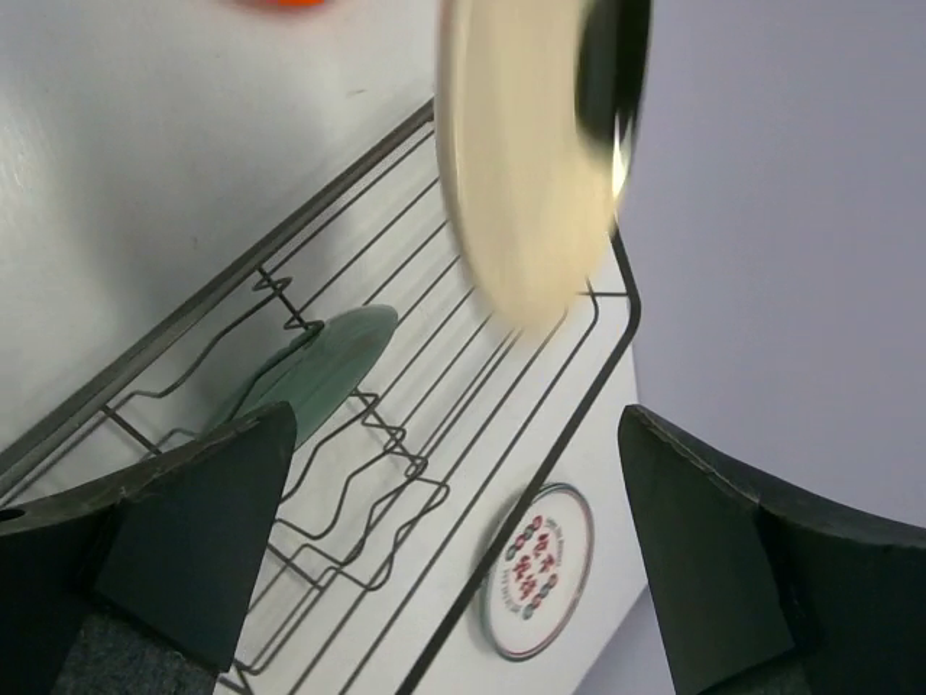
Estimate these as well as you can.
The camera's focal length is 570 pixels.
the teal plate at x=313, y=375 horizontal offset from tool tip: 7 cm left.
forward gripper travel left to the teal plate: 7 cm.
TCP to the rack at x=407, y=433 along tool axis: 15 cm.
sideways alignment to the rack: 5 cm left.
